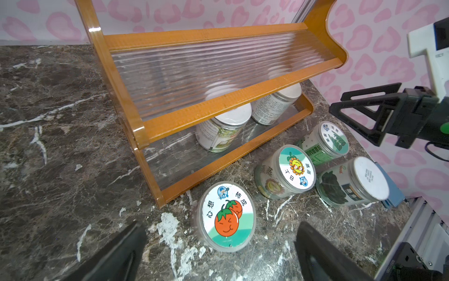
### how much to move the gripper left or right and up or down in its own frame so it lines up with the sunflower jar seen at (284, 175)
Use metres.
right by 0.113m, down by 0.085m

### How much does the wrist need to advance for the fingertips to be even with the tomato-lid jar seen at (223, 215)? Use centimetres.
8.4cm

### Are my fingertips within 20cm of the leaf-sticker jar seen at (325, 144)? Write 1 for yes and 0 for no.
0

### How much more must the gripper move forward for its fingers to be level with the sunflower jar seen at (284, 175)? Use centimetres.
15.5cm

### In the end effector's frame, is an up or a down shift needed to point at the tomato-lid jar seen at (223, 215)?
down

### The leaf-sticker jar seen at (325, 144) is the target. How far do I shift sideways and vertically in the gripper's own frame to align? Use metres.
right by 0.233m, down by 0.077m

